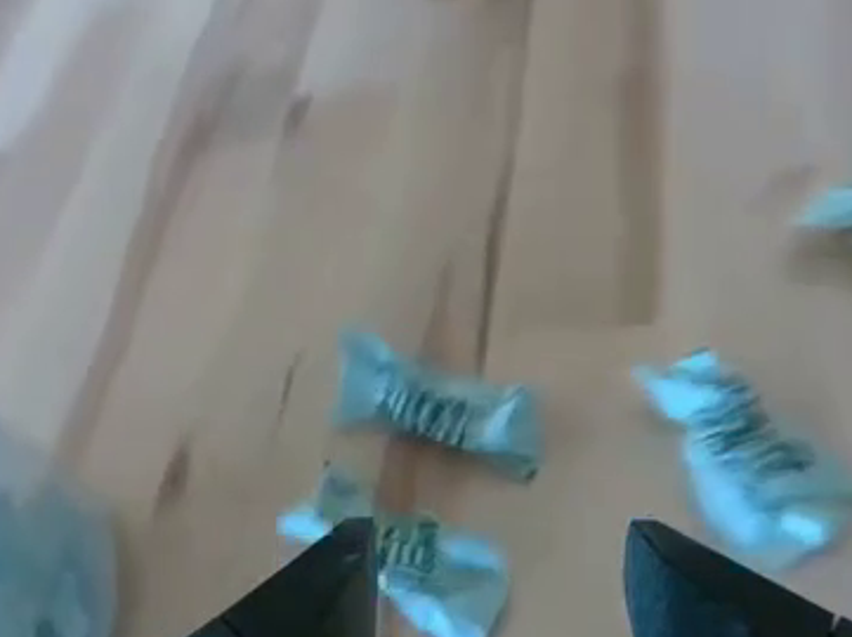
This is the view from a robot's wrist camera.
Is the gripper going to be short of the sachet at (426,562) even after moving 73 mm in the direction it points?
no
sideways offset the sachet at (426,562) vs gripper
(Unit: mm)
12 mm to the left
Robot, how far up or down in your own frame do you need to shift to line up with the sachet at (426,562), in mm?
31 mm down
